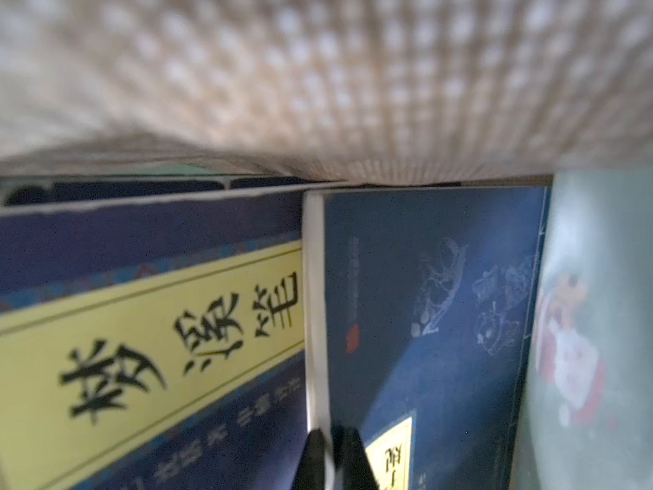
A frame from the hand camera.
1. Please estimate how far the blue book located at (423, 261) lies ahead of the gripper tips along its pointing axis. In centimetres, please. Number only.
3.3
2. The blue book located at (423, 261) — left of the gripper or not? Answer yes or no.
No
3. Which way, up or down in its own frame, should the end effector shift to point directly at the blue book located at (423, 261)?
up
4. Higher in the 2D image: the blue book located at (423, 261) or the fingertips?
The blue book located at (423, 261)
